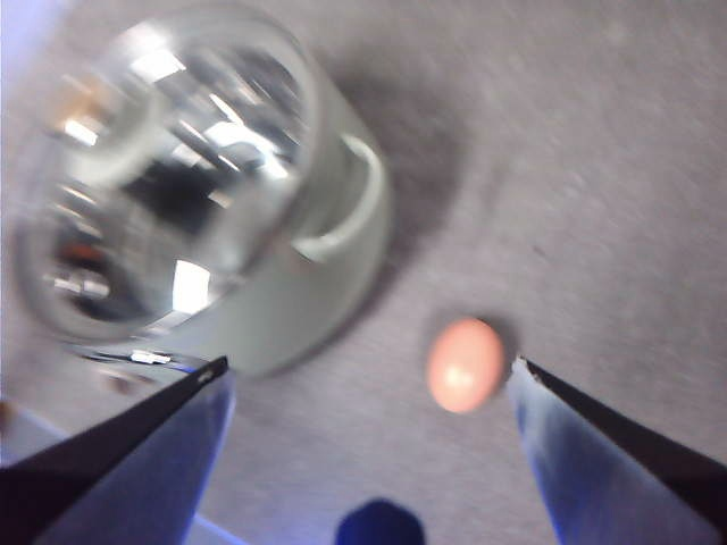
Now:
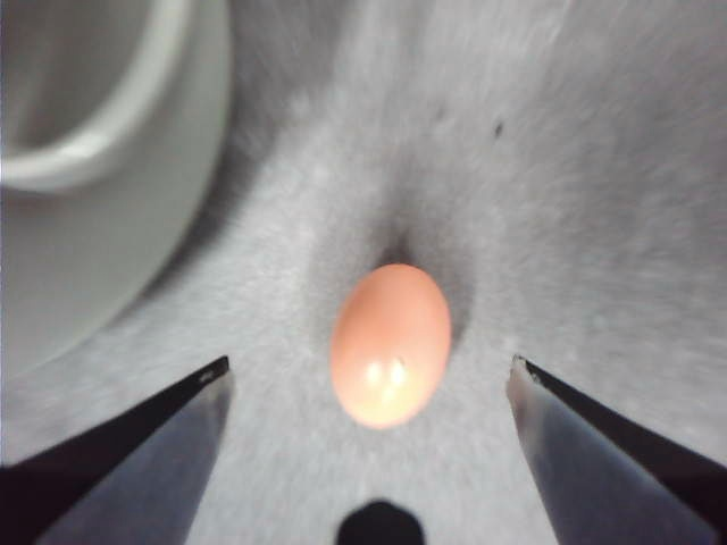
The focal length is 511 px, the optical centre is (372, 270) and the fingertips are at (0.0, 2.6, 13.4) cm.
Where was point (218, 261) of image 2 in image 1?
[372, 324]
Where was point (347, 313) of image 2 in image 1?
[438, 348]
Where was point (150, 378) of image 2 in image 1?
[326, 389]
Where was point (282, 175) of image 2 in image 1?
[411, 277]
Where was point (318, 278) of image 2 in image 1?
[427, 334]
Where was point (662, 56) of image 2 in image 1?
[639, 212]
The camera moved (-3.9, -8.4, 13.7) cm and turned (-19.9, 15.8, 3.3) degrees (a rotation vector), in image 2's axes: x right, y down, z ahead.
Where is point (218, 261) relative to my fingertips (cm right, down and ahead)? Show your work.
Same point in image 1: (372, 324)
Lens distortion: small
With the camera's turn undone = (372, 324) rotated by (19.9, -15.8, -3.3) degrees = (222, 146)
Shift in y = 146 - 261 = -115 px
Pixels from centre = 146 - 270 = -124 px
Depth = (focal length * move down - pixels from centre * move ahead) / shift = (511 * (-8.4) - (-124) * 13.7) / (-115) = (-4292.4 - (-1698.8)) / (-115) = -2593.6 / (-115) = 22.6 cm
Right of the camera = (x - centre x) * depth / focal length = (218 - 372) * 22.6 / 511 = -6.8 cm
Down from the camera = (y - centre y) * depth / focal length = (261 - 270) * 22.6 / 511 = -0.4 cm
Offset = (right, down, depth) - fingertips = (-6.8, -0.4, 22.6) - (0.0, 2.6, 13.4) = (-6.8, -3.0, 9.2) cm
Would the fingertips close on that exact spot? no
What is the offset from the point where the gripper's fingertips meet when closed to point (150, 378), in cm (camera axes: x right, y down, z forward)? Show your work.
Same point in image 1: (326, 389)
Lens distortion: small
With the camera's turn undone = (326, 389) rotated by (19.9, -15.8, -3.3) degrees = (180, 217)
Shift in y = 217 - 378 = -161 px
Pixels from centre = 217 - 270 = -53 px
Depth = (focal length * move down - pixels from centre * move ahead) / shift = (511 * (-8.4) - (-53) * 13.7) / (-161) = (-4292.4 - (-726.1)) / (-161) = -3566.3 / (-161) = 22.2 cm
Right of the camera = (x - centre x) * depth / focal length = (150 - 372) * 22.2 / 511 = -9.6 cm
Down from the camera = (y - centre y) * depth / focal length = (378 - 270) * 22.2 / 511 = 4.7 cm
Offset = (right, down, depth) - fingertips = (-9.6, 4.7, 22.2) - (0.0, 2.6, 13.4) = (-9.6, 2.1, 8.8) cm
Would the fingertips close on that exact spot? no
